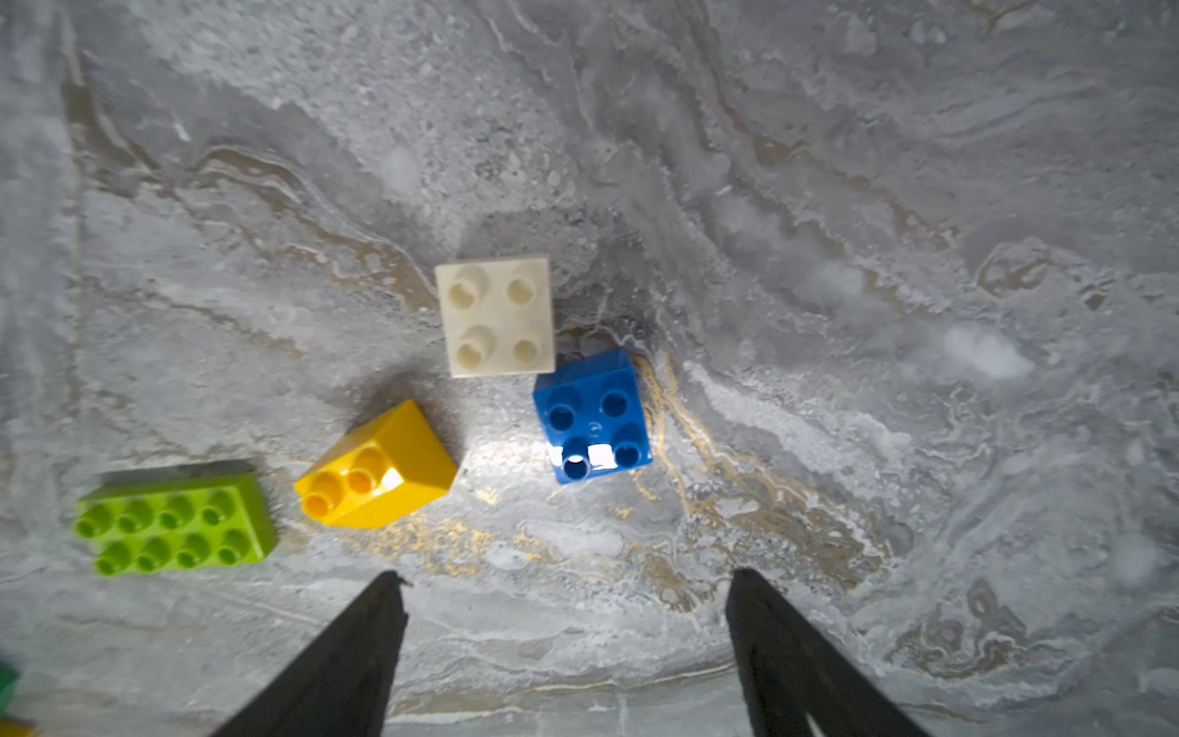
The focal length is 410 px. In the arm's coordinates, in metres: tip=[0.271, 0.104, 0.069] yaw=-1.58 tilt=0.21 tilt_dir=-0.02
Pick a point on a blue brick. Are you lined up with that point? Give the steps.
Blue brick: at (592, 416)
Going straight down, the gripper lands at: (574, 462)
Error right in the picture ≈ 0.005 m
Error up in the picture ≈ 0.026 m
Picture right, in the arm's axes = (cos(yaw), sin(yaw)) = (cos(-1.58), sin(-1.58)) = (-0.009, -1.000)
Picture up, in the arm's axes = (-sin(yaw), cos(yaw)) = (1.000, -0.009)
Move = error right × picture right + error up × picture up = 0.005 × (-0.009, -1.000) + 0.026 × (1.000, -0.009) = (0.026, -0.005) m
Target = tip + move = (0.271, 0.104) + (0.026, -0.005) = (0.297, 0.099) m
Length of the move = √(0.026² + (-0.005)²) = 0.026 m
Lined up (within 0.02 m)? 0.026 ≥ 0.02, so no
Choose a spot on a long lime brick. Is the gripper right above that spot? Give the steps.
Long lime brick: at (175, 517)
Going straight down, the gripper lands at: (574, 462)
Error right in the picture ≈ -0.149 m
Error up in the picture ≈ -0.020 m
Picture right, in the arm's axes = (cos(yaw), sin(yaw)) = (cos(-1.58), sin(-1.58)) = (-0.009, -1.000)
Picture up, in the arm's axes = (-sin(yaw), cos(yaw)) = (1.000, -0.009)
Move = error right × picture right + error up × picture up = -0.149 × (-0.009, -1.000) + (-0.020) × (1.000, -0.009) = (-0.019, 0.149) m
Target = tip + move = (0.271, 0.104) + (-0.019, 0.149) = (0.252, 0.253) m
Length of the move = √((-0.019)² + 0.149²) = 0.150 m
Lined up (within 0.02 m)? 0.150 ≥ 0.02, so no
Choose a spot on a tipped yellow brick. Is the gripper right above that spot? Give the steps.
Tipped yellow brick: at (376, 471)
Going straight down, the gripper lands at: (574, 462)
Error right in the picture ≈ -0.059 m
Error up in the picture ≈ 0.011 m, after correcting for the viewing angle (in raw pixels, the point is below the landing spot)
Picture right, in the arm's axes = (cos(yaw), sin(yaw)) = (cos(-1.58), sin(-1.58)) = (-0.009, -1.000)
Picture up, in the arm's axes = (-sin(yaw), cos(yaw)) = (1.000, -0.009)
Move = error right × picture right + error up × picture up = -0.059 × (-0.009, -1.000) + 0.011 × (1.000, -0.009) = (0.012, 0.059) m
Target = tip + move = (0.271, 0.104) + (0.012, 0.059) = (0.283, 0.163) m
Length of the move = √(0.012² + 0.059²) = 0.060 m
Lined up (within 0.02 m)? 0.060 ≥ 0.02, so no
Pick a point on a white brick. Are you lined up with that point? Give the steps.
White brick: at (495, 316)
Going straight down, the gripper lands at: (574, 462)
Error right in the picture ≈ -0.023 m
Error up in the picture ≈ 0.054 m
Picture right, in the arm's axes = (cos(yaw), sin(yaw)) = (cos(-1.58), sin(-1.58)) = (-0.009, -1.000)
Picture up, in the arm's axes = (-sin(yaw), cos(yaw)) = (1.000, -0.009)
Move = error right × picture right + error up × picture up = -0.023 × (-0.009, -1.000) + 0.054 × (1.000, -0.009) = (0.054, 0.023) m
Target = tip + move = (0.271, 0.104) + (0.054, 0.023) = (0.325, 0.127) m
Length of the move = √(0.054² + 0.023²) = 0.059 m
Lined up (within 0.02 m)? 0.059 ≥ 0.02, so no
